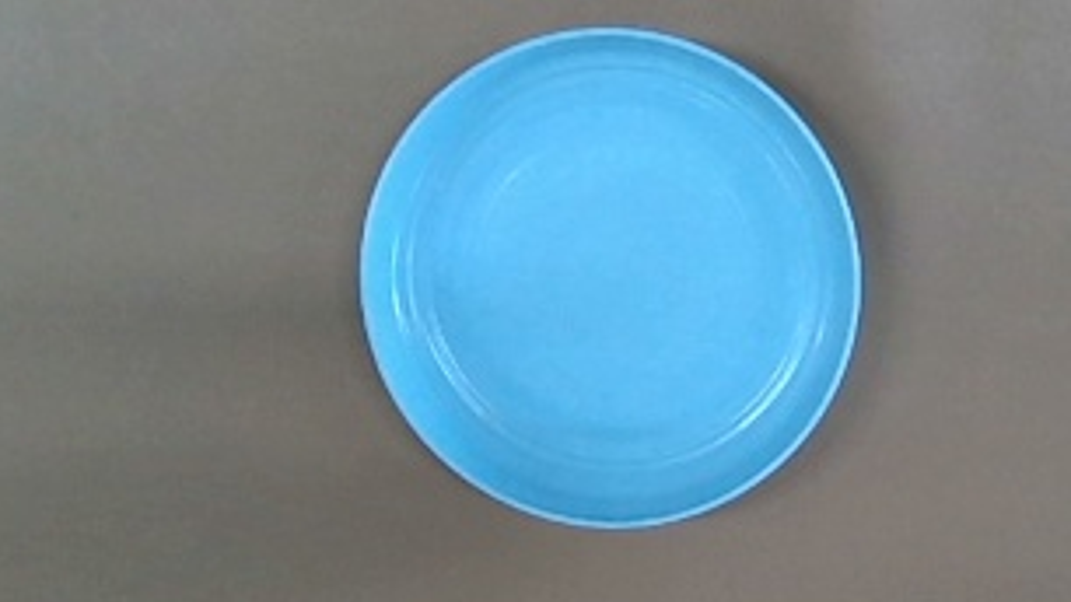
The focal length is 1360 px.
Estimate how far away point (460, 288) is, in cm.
55.4
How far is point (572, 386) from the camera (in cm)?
55.7
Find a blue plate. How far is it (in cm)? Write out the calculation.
Position in the image: (610, 274)
Edges: (362, 278), (859, 278)
Apparent size = 859 - 362 = 497 px
Real size ≈ 19.6 cm
Distance from the camera = focal length × real size / apparent size = 1360 × 19.6 / 497 = 53.6 cm
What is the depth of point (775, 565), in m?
0.565
